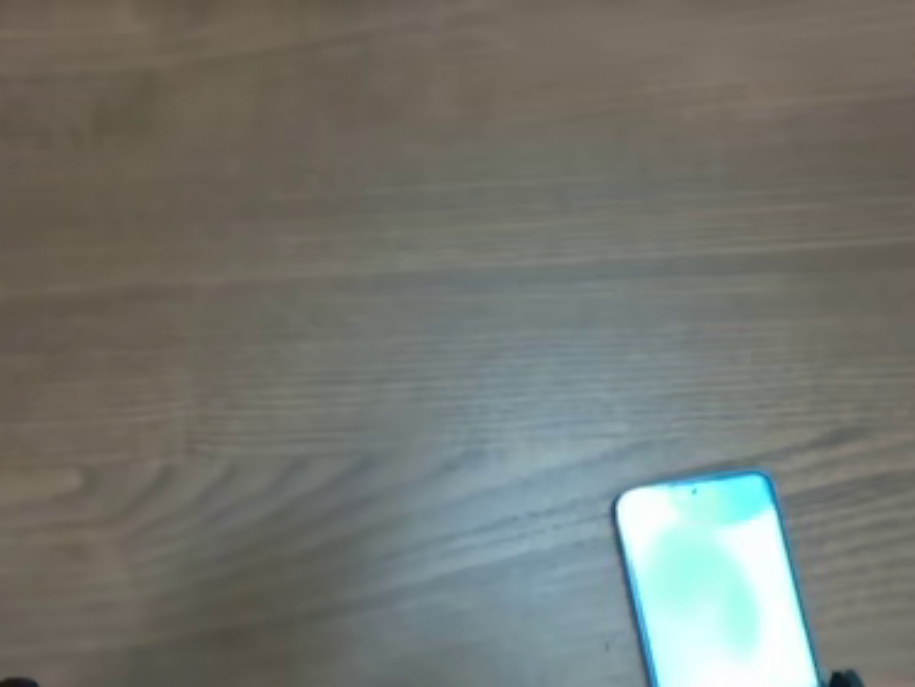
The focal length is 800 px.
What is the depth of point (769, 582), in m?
0.364
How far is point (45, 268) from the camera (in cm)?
38.7
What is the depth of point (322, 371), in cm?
38.3
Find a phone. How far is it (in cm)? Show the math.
Position in the image: (712, 575)
Endpoints: (651, 675), (809, 640)
Apparent span = sqrt((809 - 651)^2 + (675 - 640)^2) = 162 px
Physical span ≈ 7.5 cm
Distance from the camera = focal length * physical span / apparent span = 800 * 7.5 / 162 = 37.0 cm
